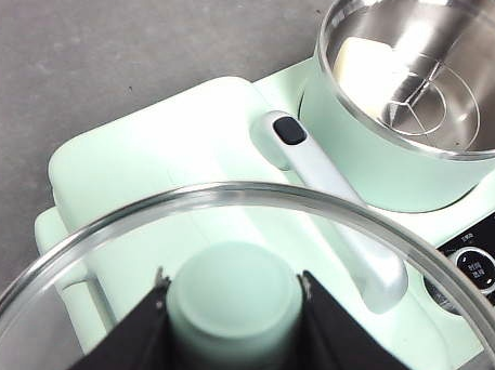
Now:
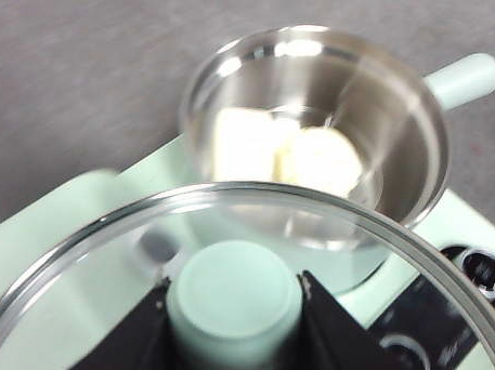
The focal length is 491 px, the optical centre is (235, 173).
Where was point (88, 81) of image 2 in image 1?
[215, 11]
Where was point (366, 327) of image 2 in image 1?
[444, 242]
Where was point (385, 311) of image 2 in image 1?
[463, 232]
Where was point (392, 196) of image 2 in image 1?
[487, 136]
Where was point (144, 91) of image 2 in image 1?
[263, 26]
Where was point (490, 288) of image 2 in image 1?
out of view
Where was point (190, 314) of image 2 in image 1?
moved
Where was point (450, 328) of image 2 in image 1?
out of view
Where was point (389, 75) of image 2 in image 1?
out of view
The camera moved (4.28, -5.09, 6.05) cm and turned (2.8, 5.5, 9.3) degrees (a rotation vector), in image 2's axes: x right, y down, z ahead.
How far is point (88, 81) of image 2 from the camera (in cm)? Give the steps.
In image 1: (215, 11)
Lens distortion: small
Corrected for the turn = (215, 11) rotated by (-2.8, -5.5, -9.3) degrees = (144, 45)
Disparity in x = 144 − 88 = 56 px
Pixels from centre = 144 − 235 = -91 px
Depth = (focal length × move right − pixels from centre × move ahead) ÷ disparity = (491 × 4.28 − (-91) × 6.05) ÷ 56 = (2101.48 − (-550.55)) ÷ 56 = 2652.03 ÷ 56 = 47.4 cm
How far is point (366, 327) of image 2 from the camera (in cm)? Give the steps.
In image 1: (444, 242)
Lens distortion: small
Corrected for the turn = (444, 242) rotated by (-2.8, -5.5, -9.3) degrees = (402, 234)
Disparity in y = 234 − 327 = -93 px
Pixels from centre = 234 − 173 = 61 px
Depth = (focal length × move down − pixels from centre × move ahead) ÷ disparity = (491 × (-5.09) − 61 × 6.05) ÷ (-93) = (-2499.19 − 369.05) ÷ (-93) = -2868.24 ÷ (-93) = 30.8 cm
